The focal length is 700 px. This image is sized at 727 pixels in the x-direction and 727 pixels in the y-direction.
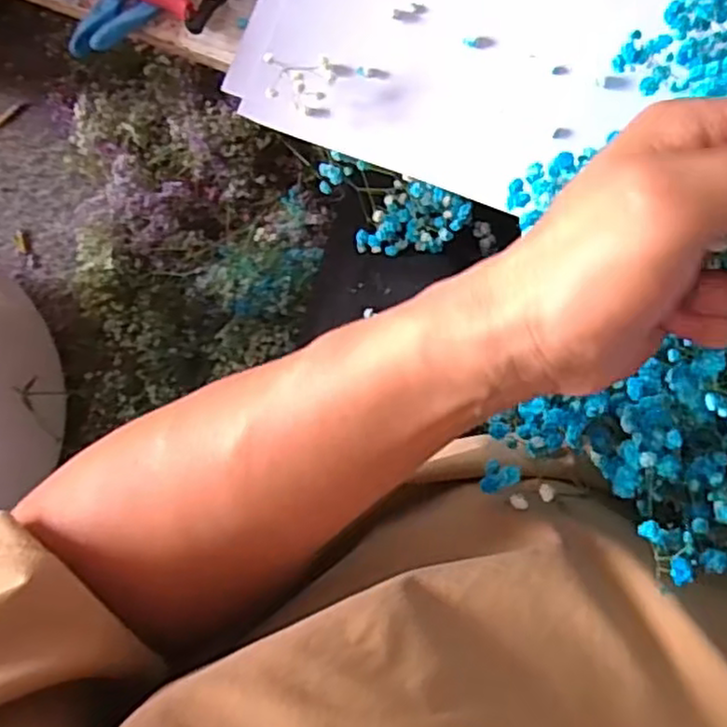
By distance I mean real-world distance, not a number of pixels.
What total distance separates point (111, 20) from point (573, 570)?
0.441 m

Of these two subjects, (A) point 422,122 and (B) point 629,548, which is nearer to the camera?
(B) point 629,548

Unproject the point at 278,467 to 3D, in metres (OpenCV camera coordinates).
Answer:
(-0.029, 0.035, 0.258)

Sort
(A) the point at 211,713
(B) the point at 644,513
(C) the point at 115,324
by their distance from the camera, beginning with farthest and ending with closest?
(C) the point at 115,324
(B) the point at 644,513
(A) the point at 211,713

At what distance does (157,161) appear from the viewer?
1064 mm

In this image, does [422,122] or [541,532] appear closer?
[541,532]

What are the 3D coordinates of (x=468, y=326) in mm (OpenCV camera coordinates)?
(33, -12, 219)

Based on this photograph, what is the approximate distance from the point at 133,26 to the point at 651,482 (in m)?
0.430

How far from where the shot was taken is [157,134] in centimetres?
106.0

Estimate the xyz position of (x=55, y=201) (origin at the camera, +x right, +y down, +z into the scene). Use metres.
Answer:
(-0.493, -0.264, 1.126)

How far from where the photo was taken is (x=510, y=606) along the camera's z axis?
267mm

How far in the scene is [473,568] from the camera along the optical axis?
278 millimetres

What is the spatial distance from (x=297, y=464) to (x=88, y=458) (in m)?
0.089

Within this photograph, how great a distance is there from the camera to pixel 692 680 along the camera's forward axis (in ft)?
0.838

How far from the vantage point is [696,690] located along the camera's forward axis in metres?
0.253

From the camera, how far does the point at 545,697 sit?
0.783 ft

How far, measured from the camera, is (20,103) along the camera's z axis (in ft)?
3.797

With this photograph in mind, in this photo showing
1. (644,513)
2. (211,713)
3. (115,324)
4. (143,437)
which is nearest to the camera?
(211,713)

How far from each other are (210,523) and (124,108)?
982mm

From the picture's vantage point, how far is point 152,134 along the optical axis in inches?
41.59

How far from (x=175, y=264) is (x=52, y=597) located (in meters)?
0.866

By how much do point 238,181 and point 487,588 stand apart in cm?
86.8

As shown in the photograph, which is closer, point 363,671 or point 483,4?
point 363,671
